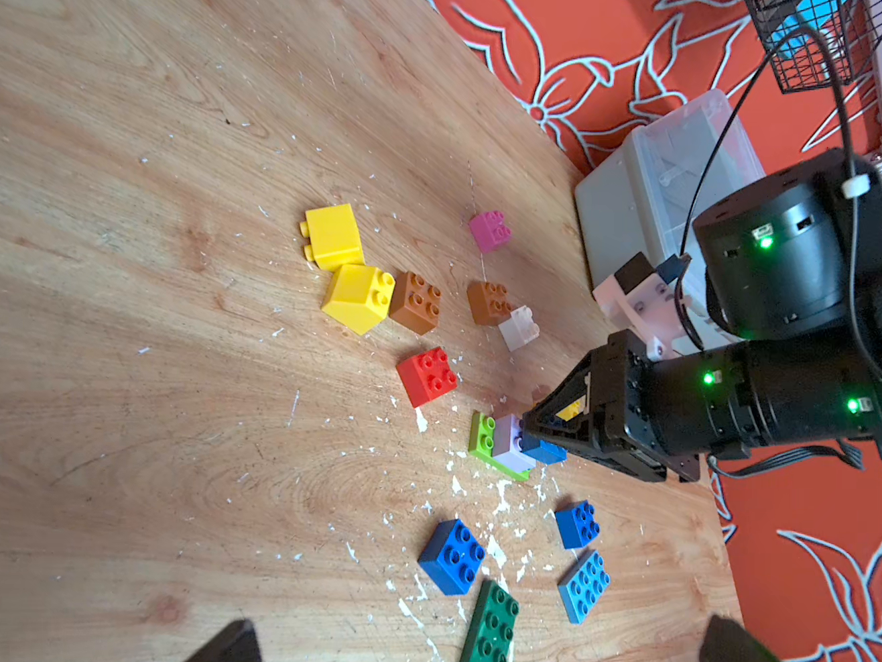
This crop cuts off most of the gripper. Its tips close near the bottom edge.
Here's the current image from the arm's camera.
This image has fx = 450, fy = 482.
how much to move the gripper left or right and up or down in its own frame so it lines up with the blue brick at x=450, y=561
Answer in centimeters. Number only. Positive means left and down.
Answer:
[1.6, 12.9]
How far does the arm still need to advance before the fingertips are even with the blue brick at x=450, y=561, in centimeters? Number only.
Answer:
14.1
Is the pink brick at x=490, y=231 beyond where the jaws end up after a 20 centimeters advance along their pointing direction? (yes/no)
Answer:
Yes
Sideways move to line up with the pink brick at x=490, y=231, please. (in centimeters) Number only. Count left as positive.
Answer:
-1.4
